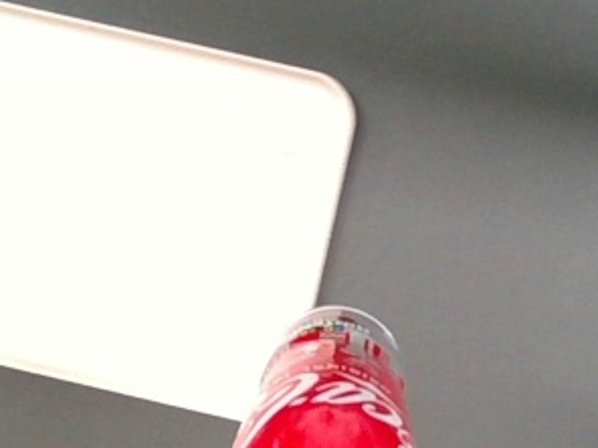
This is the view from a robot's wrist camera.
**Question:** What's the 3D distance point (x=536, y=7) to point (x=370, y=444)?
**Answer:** About 47 cm

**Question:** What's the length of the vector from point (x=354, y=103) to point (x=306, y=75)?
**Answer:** About 4 cm

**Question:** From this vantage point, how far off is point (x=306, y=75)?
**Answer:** About 58 cm

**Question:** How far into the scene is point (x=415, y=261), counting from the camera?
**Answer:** About 58 cm

